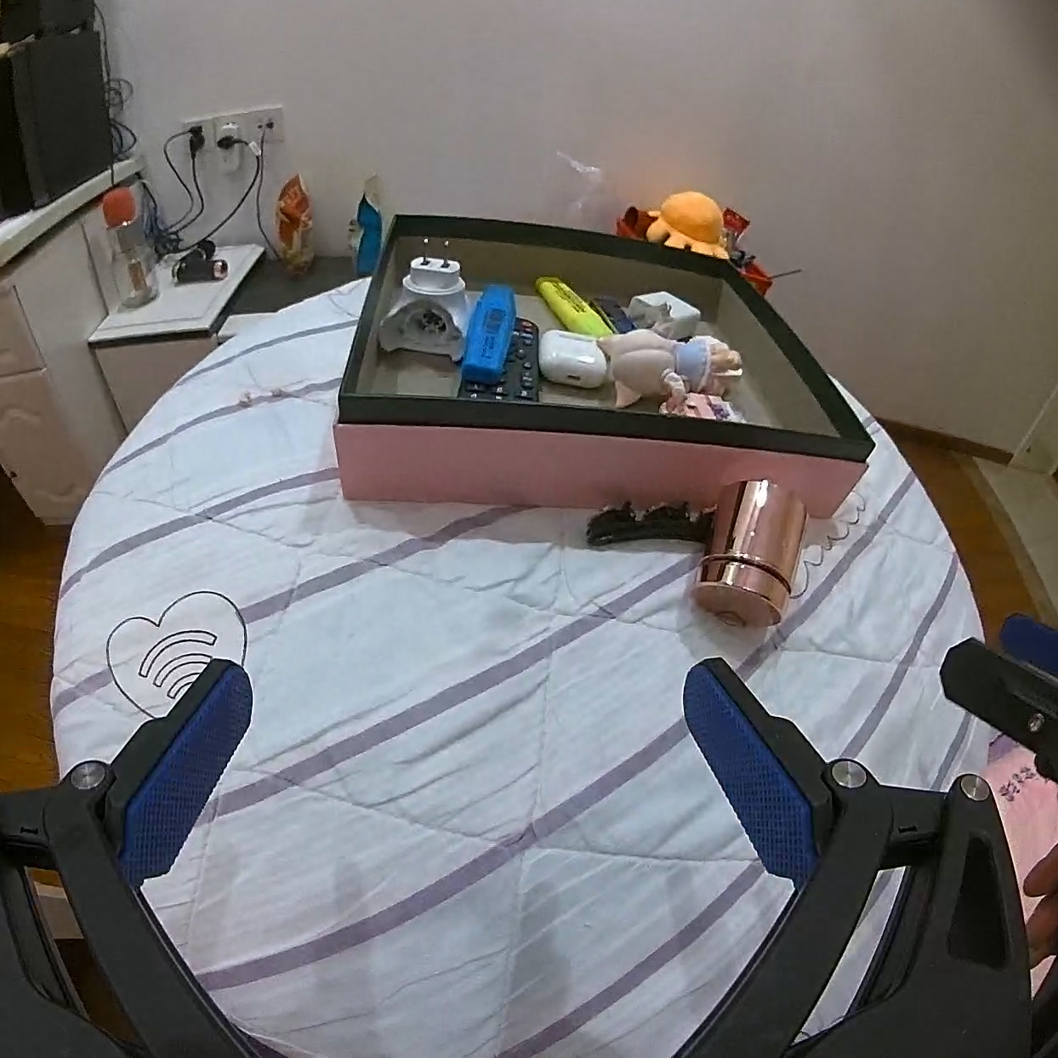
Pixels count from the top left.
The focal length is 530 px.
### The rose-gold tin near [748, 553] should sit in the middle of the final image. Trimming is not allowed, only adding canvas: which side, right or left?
Right

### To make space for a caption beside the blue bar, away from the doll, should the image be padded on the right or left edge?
Left

